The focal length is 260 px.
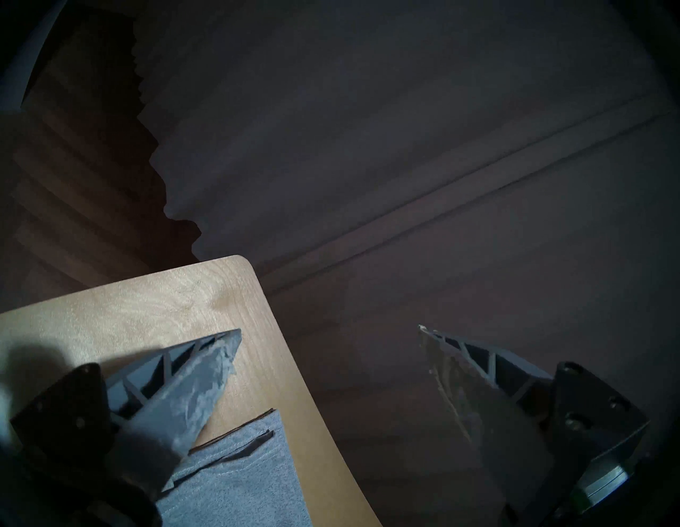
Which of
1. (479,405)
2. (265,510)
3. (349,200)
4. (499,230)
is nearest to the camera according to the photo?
(479,405)

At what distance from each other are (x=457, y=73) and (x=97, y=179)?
122.3 centimetres

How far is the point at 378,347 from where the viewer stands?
830 mm

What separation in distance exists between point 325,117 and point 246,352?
70.5cm

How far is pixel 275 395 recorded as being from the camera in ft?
0.865

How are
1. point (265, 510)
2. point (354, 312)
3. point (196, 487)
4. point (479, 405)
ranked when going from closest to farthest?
point (479, 405), point (196, 487), point (265, 510), point (354, 312)

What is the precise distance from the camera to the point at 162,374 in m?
0.073

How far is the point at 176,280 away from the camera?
22.2 cm

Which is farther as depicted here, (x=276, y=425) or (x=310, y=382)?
(x=310, y=382)

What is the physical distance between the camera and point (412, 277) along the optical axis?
741mm

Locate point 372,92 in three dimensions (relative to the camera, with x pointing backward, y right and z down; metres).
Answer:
(-0.669, 0.101, -0.465)

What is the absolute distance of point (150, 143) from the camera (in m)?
1.068

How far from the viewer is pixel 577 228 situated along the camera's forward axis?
54.9cm

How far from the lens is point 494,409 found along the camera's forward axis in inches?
2.48

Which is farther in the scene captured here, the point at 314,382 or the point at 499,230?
the point at 314,382

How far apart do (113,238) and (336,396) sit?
0.990 m

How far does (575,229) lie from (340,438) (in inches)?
41.88

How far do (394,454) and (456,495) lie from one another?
29.7cm

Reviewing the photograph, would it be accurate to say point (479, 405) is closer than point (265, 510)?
Yes

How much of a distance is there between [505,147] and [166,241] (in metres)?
1.204

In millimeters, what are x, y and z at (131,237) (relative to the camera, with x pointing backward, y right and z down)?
(-873, -756, -89)

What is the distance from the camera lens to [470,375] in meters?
0.075

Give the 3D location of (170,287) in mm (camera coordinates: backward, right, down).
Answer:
(-215, -144, 22)
